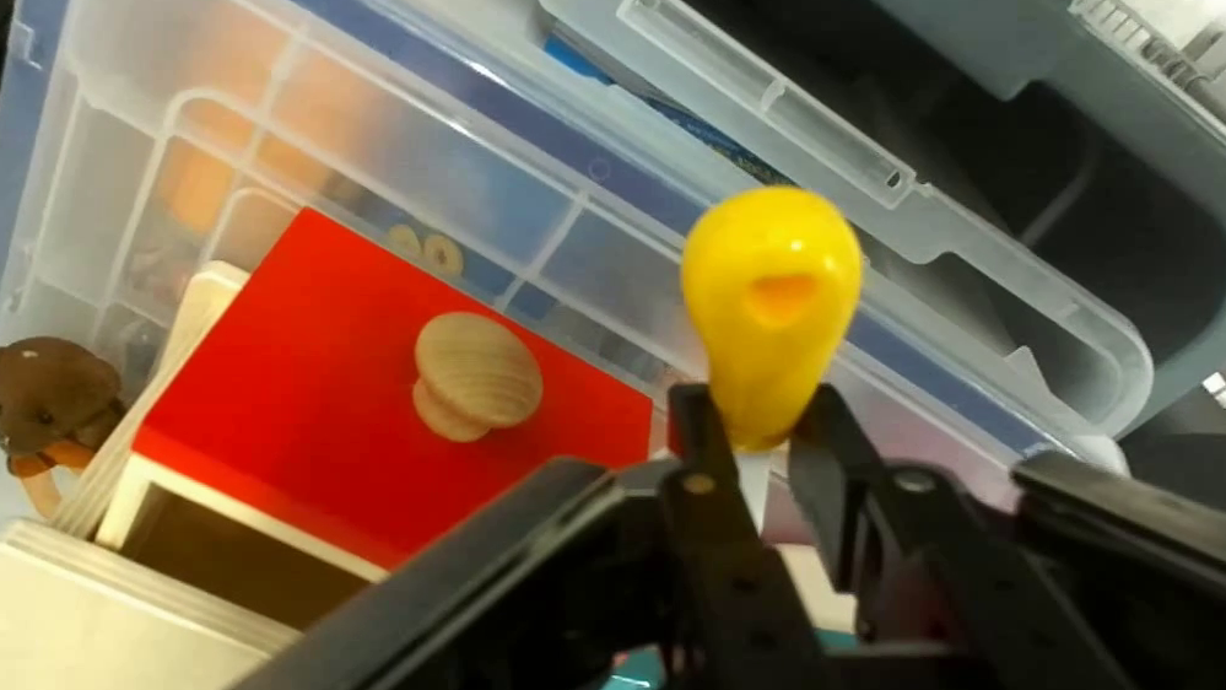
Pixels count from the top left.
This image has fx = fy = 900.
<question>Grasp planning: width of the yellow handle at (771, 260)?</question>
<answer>Approx. 27 millimetres.</answer>
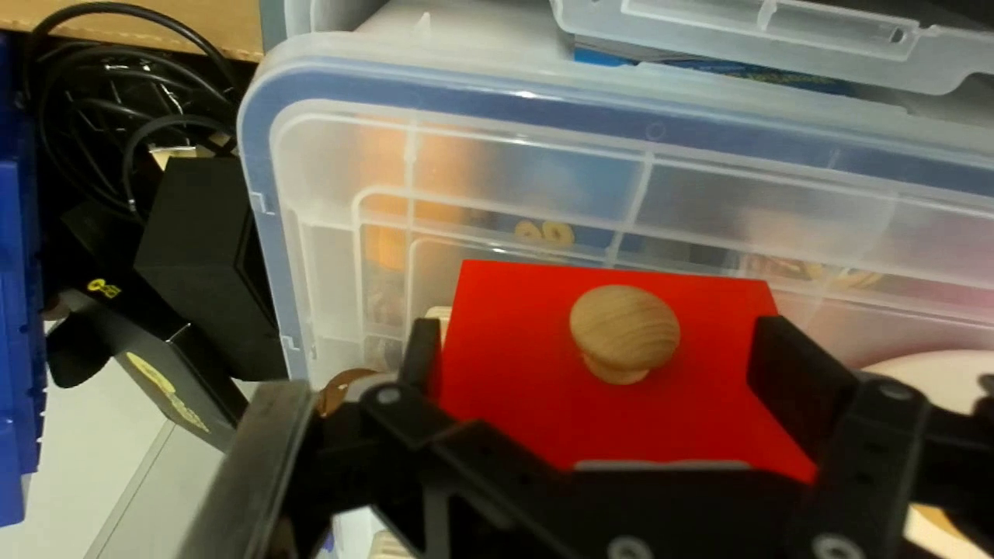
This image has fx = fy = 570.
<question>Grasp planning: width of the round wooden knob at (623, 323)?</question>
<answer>Approx. 31 millimetres.</answer>
